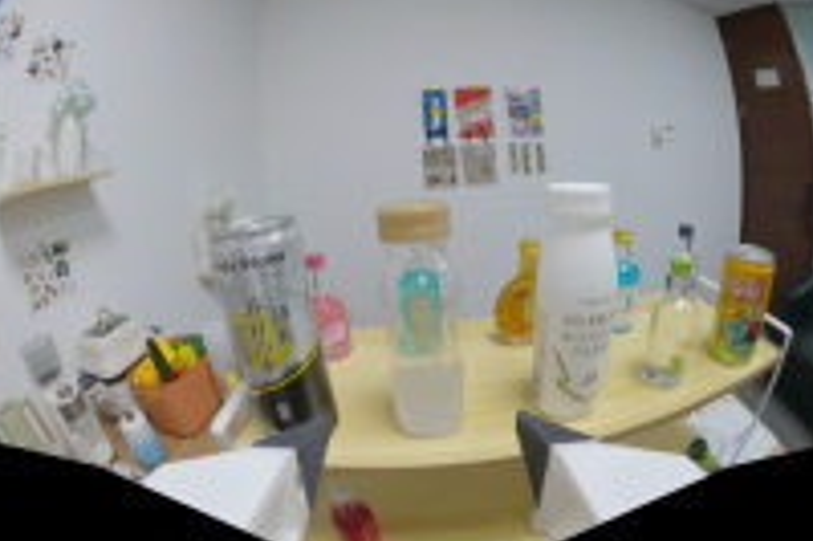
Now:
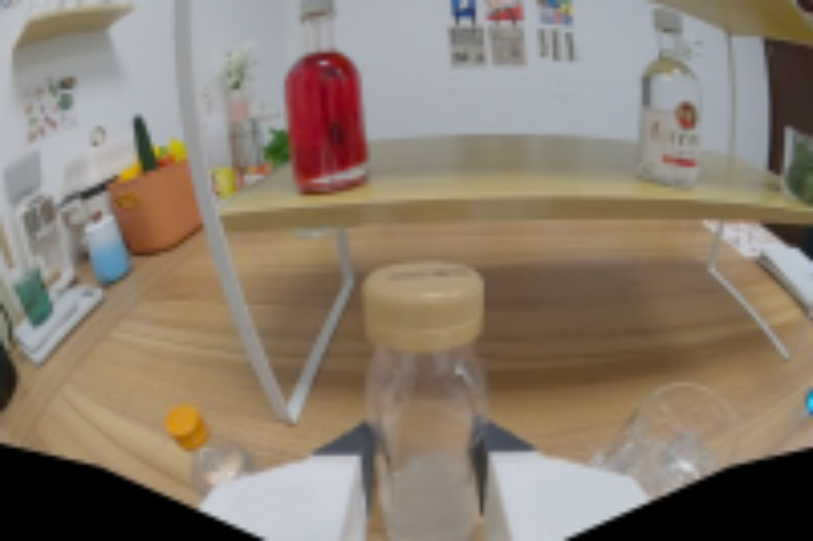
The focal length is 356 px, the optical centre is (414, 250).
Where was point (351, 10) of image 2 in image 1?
[327, 130]
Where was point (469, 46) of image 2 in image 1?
[442, 168]
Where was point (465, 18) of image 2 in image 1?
[437, 138]
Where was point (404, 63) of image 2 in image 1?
[380, 186]
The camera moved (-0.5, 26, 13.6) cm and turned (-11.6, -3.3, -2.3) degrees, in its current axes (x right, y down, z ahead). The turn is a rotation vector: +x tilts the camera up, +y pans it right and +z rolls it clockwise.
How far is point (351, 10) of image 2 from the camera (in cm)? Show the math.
In image 1: (327, 130)
Lens distortion: too large to triangulate
Depth ≈ 162.2 cm
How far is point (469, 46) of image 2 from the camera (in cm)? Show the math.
In image 1: (442, 168)
Lens distortion: too large to triangulate
Depth ≈ 167.3 cm
